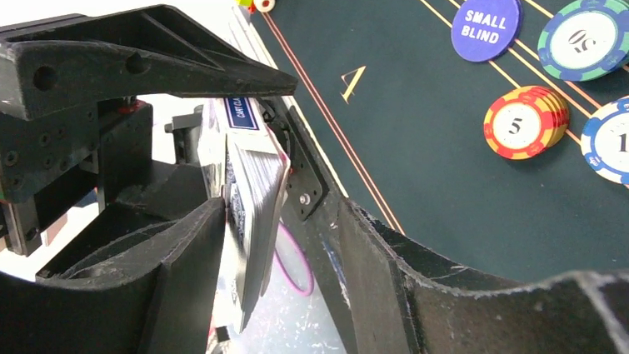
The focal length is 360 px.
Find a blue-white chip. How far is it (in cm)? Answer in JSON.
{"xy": [606, 131], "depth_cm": 17.3}
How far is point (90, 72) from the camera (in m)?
0.121
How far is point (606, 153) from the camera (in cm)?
17.3
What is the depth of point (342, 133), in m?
0.387
